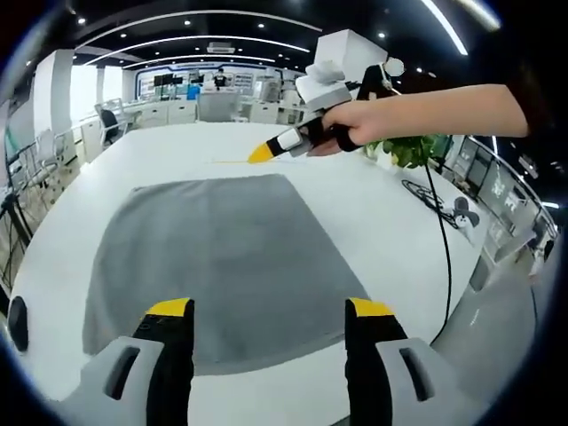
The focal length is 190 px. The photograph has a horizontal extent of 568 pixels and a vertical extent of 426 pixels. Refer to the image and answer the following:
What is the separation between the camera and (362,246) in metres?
0.301

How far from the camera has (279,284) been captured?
21.7cm

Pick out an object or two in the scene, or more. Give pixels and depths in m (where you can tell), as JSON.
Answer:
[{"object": "green plant", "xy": [407, 149], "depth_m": 0.570}, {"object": "black cable", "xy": [443, 232]}, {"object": "white table", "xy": [373, 222], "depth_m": 0.367}, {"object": "grey towel", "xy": [222, 257], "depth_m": 0.236}]

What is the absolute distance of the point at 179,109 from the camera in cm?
198.1

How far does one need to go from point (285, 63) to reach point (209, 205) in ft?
22.313

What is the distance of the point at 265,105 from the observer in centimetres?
239.2

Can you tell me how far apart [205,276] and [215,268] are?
1.7cm

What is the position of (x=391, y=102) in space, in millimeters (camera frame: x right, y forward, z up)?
(142, 170, 142)

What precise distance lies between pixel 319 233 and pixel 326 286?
101 mm

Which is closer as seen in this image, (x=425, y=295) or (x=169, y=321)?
(x=169, y=321)

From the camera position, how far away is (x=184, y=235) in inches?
9.95

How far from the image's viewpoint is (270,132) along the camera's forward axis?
841mm

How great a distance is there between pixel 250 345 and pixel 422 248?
1.283 ft

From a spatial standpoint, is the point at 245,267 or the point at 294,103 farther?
the point at 294,103

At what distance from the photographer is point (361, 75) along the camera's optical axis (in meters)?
2.453

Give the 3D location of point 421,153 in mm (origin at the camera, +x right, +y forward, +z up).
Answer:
(562, 549, 250)

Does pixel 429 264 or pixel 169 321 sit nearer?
pixel 169 321

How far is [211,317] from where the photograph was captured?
16.9 centimetres
